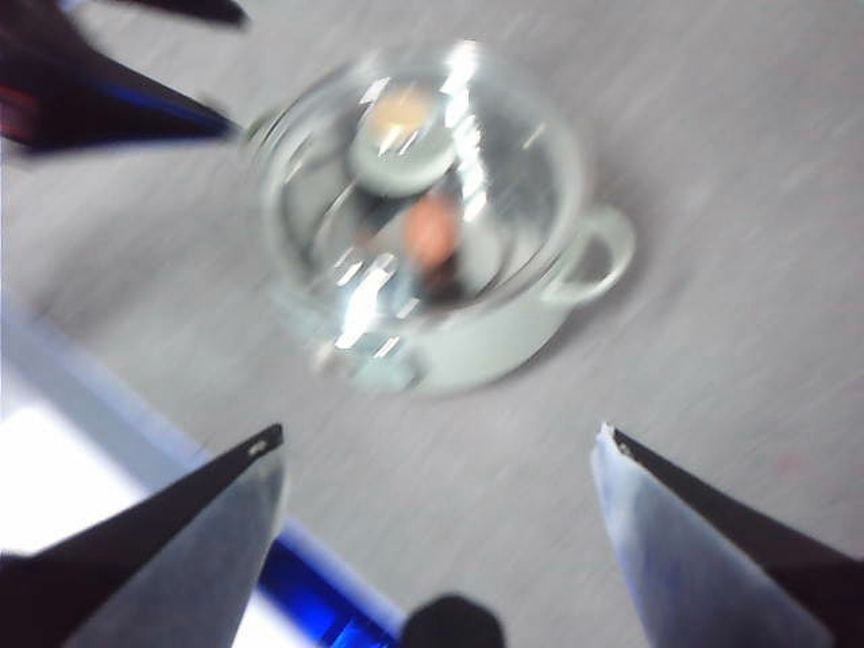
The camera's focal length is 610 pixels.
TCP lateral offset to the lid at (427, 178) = left: 0.9 cm
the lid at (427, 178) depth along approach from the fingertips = 27.6 cm
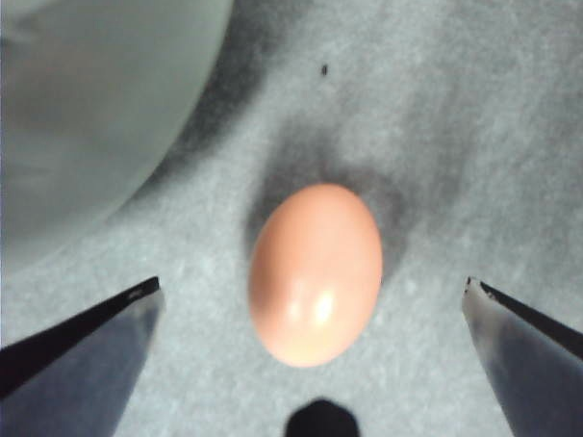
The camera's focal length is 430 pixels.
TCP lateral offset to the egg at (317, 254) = right: 0.1 cm
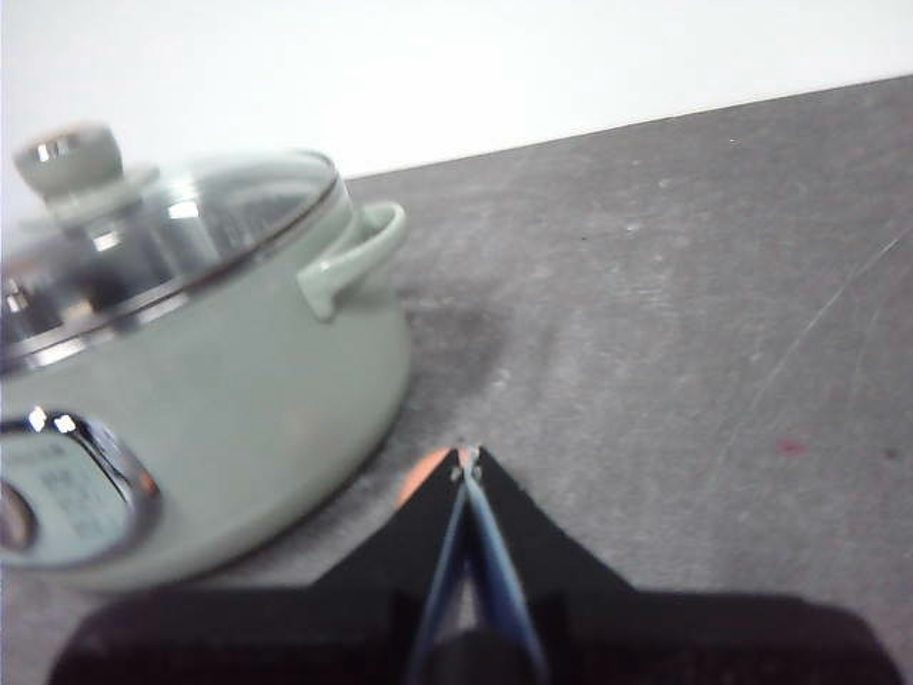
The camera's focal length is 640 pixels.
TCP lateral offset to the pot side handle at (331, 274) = left: 5.8 cm
